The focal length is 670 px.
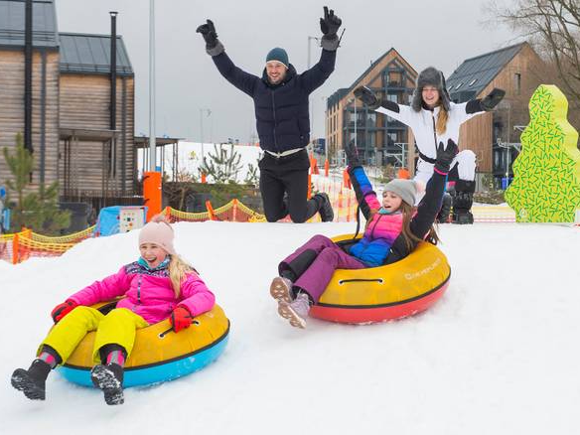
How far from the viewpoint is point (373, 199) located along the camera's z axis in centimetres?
627

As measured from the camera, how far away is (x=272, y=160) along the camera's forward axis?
27.7 ft

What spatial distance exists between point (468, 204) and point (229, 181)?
19.0m

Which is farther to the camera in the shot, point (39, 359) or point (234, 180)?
point (234, 180)

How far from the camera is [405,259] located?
5419 mm

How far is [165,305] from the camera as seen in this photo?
4858 millimetres

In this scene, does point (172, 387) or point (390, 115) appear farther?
point (390, 115)

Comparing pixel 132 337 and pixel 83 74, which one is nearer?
pixel 132 337

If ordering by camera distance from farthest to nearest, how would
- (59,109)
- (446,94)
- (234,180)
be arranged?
(234,180) → (59,109) → (446,94)

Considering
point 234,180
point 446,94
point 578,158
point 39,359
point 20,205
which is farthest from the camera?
point 234,180

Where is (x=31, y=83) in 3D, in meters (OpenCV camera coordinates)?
(-8.68, -4.48, 22.57)

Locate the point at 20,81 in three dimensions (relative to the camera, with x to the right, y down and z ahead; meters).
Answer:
(-9.13, -4.59, 22.75)

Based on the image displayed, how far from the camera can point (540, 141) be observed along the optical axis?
10.2 metres

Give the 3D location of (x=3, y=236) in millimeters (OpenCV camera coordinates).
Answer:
(-5608, 379, 13156)

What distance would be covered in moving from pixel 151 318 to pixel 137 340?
1.25 ft

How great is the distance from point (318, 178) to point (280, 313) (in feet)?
119

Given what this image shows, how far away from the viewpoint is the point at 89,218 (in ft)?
73.0

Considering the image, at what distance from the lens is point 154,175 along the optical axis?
13949 millimetres

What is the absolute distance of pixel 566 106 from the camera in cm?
1033

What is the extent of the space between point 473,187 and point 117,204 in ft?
56.7

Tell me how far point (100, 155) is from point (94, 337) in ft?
78.5

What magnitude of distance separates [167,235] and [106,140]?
21.4 meters

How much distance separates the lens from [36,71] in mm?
22706
